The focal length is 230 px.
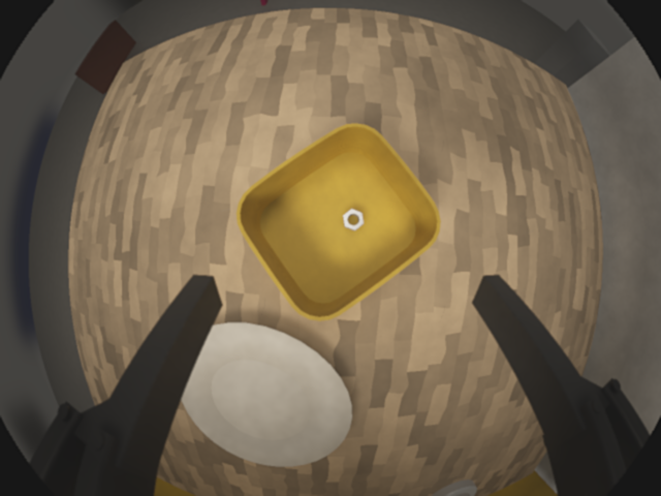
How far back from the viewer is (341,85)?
0.702 ft

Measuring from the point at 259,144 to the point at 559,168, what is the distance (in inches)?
16.21

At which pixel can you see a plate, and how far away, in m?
(266, 397), 0.200 m

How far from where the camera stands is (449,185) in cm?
20.8

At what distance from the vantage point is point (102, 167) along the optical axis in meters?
0.219

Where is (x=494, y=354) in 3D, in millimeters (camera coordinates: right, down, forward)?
(190, 124, 201)

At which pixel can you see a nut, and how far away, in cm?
(357, 215), 19.8 cm

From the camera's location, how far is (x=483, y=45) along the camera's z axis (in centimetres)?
21.4

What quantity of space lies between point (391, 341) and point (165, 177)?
307mm

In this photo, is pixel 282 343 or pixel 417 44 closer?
pixel 282 343

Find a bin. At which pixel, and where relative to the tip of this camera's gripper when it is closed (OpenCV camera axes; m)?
(317,227), offset (-0.020, -0.034, 0.130)

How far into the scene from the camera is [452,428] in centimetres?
19.8

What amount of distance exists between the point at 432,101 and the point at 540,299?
0.278m

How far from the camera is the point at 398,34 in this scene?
216 millimetres

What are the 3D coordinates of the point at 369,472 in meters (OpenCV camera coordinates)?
(0.051, 0.296, 0.198)

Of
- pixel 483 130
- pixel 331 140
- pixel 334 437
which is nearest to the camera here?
pixel 331 140

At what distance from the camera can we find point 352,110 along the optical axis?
21.3 centimetres

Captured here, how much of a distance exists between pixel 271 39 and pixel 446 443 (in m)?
0.593

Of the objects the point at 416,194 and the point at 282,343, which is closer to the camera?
the point at 416,194

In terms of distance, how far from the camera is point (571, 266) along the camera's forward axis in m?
0.201
